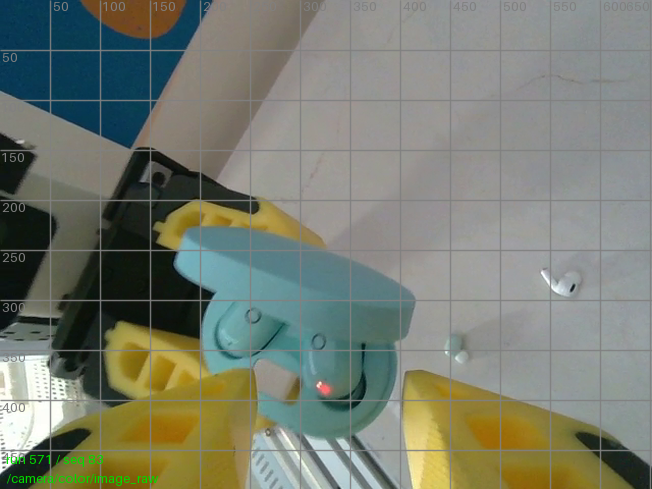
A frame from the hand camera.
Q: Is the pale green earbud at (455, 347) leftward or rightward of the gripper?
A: right
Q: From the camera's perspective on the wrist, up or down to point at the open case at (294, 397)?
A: down
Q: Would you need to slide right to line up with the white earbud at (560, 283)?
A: yes
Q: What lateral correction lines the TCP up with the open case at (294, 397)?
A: 9 millimeters left
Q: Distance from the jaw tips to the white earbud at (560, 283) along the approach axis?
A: 219 millimeters
